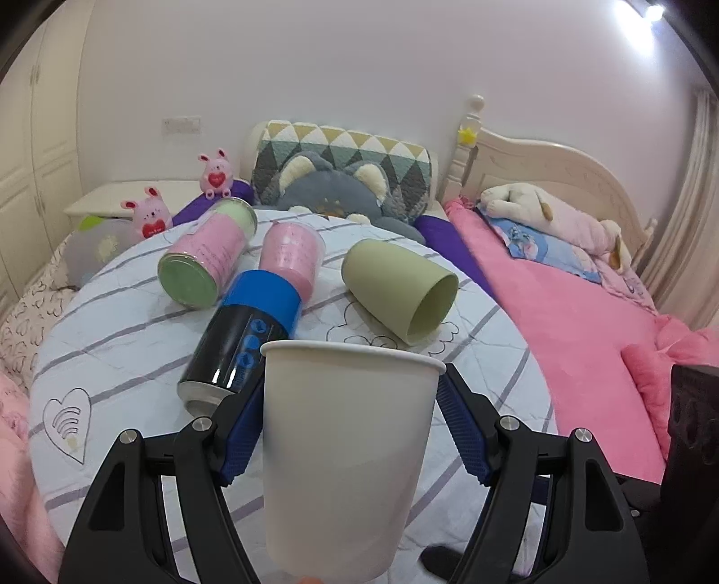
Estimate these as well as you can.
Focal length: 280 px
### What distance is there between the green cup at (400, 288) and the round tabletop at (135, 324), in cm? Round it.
It comes to 25cm.

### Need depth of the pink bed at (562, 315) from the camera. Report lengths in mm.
Its depth is about 629mm.

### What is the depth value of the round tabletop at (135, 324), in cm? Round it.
Approximately 20cm.

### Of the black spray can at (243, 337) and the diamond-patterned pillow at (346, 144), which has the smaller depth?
The black spray can is closer to the camera.

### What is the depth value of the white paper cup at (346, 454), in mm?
The white paper cup at (346, 454) sits about 73mm away.

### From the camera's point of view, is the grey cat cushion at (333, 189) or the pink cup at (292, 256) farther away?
That's the grey cat cushion.

